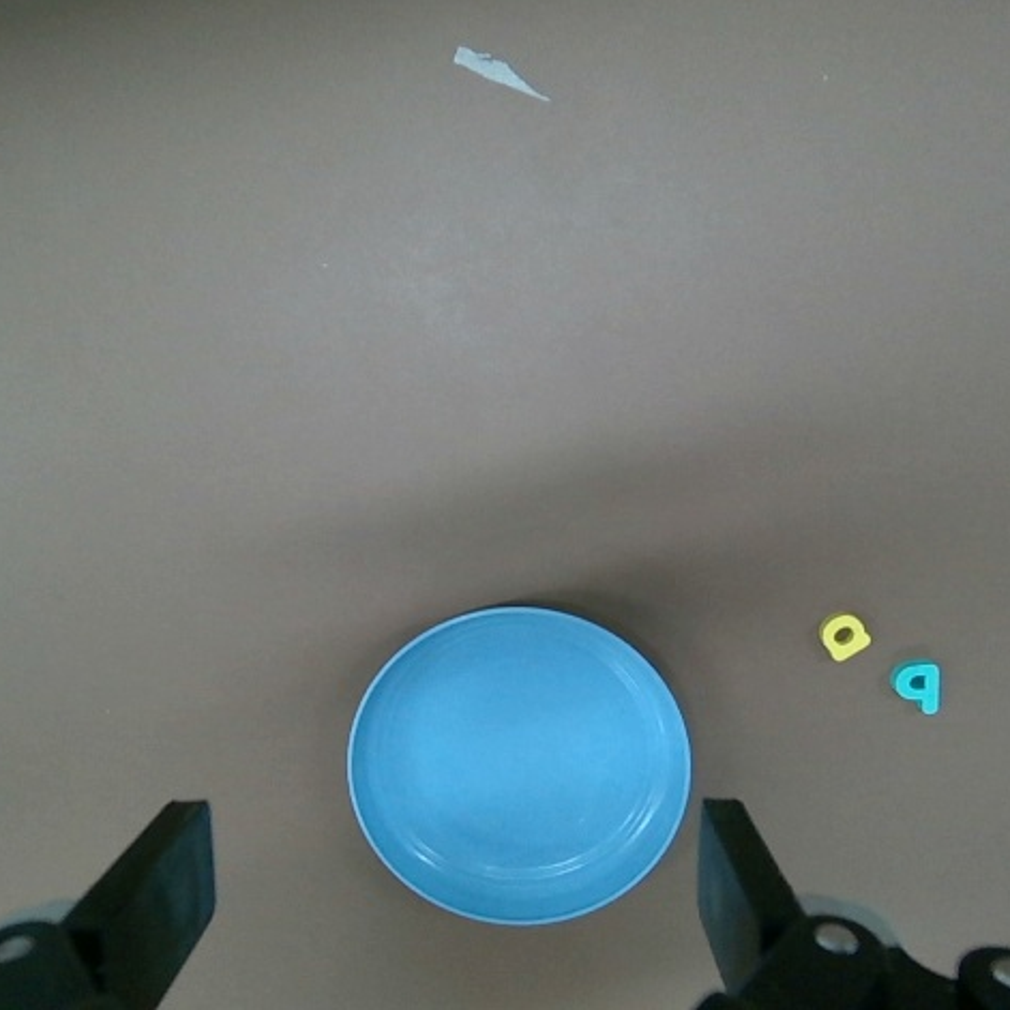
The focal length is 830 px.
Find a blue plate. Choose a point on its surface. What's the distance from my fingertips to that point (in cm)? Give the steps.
Where the fingertips would meet: pixel (458, 818), depth ≈ 16.4 cm
Blue plate: pixel (520, 751), depth ≈ 49.5 cm
Ahead = object depth - fingertip depth = 49.5 - 16.4 = 33.1 cm
Right of the fingertips ≈ 1.6 cm
Down from the fingertips ≈ 8.5 cm
Straight-line distance = √(ahead² + right² + down²) = √(33.1² + 1.6² + 8.5²) = 34.2 cm
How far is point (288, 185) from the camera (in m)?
0.45
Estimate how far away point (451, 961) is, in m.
0.53
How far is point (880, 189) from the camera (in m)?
0.44
